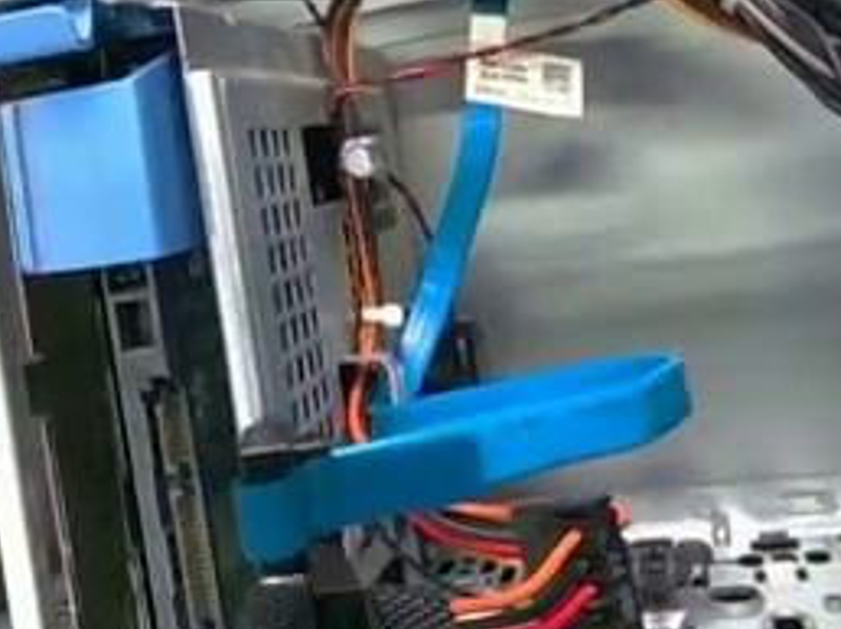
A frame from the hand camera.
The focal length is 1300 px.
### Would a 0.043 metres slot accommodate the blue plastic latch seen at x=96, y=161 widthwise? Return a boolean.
True

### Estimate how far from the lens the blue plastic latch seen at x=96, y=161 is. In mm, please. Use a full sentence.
The blue plastic latch seen at x=96, y=161 sits 189 millimetres from the camera.

